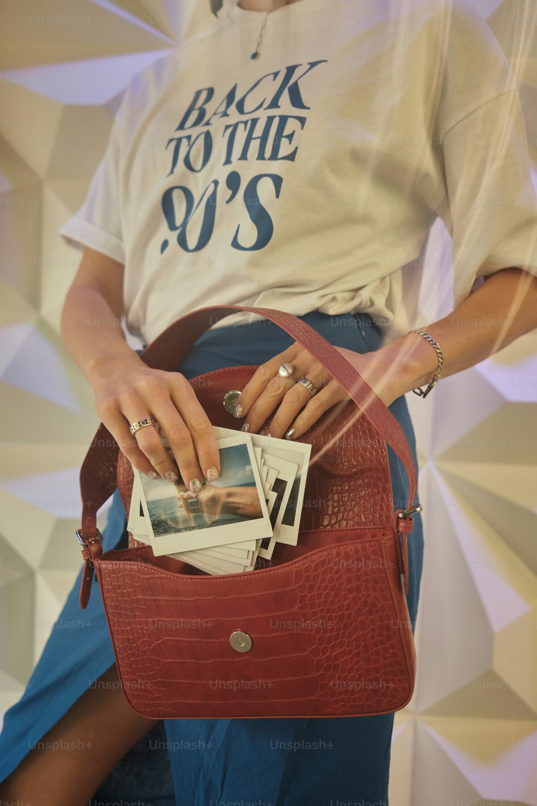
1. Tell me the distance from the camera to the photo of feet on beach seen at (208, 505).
about 51.5cm
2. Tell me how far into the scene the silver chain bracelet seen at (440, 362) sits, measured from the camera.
about 57.3cm
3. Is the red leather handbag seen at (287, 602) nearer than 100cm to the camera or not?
yep
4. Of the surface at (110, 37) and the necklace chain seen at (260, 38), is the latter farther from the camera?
nope
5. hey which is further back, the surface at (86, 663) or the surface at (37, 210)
the surface at (37, 210)
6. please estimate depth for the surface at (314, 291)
about 60.4cm
